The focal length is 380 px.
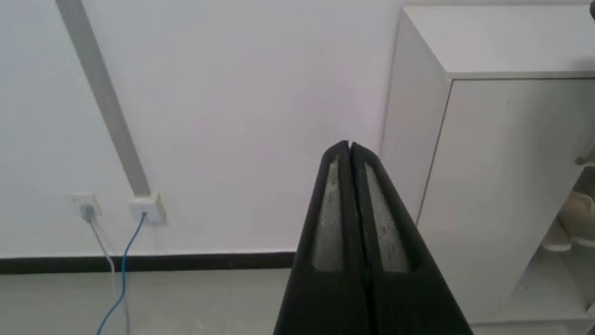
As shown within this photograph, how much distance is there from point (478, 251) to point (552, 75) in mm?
366

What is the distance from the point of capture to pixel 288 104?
2.720 ft

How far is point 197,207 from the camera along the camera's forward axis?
1.030m

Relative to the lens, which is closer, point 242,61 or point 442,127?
point 442,127

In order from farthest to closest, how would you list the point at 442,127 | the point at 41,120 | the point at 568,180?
the point at 41,120 → the point at 568,180 → the point at 442,127

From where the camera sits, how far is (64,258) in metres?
1.168

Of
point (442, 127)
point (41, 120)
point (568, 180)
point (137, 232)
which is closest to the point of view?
point (442, 127)

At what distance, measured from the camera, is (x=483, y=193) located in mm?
595

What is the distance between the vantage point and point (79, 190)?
99.5 cm

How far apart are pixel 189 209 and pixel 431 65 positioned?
0.740 meters

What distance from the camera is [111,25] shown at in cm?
71.9

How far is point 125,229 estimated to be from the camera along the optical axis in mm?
1087

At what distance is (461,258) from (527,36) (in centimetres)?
40.3

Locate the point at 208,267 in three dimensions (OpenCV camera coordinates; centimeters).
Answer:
(-27.2, 30.8, 119.1)

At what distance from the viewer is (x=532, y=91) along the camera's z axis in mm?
476

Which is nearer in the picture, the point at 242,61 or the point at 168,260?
the point at 242,61

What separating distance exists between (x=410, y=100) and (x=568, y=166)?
0.263 meters

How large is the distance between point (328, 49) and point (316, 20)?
0.199ft

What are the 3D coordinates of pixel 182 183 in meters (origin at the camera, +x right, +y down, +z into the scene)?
(-0.285, 0.041, 0.975)

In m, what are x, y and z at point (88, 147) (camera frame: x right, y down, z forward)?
(-0.478, -0.045, 0.905)

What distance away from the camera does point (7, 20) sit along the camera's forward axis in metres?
0.720

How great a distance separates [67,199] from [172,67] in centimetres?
50.4

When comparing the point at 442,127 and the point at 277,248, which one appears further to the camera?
the point at 277,248
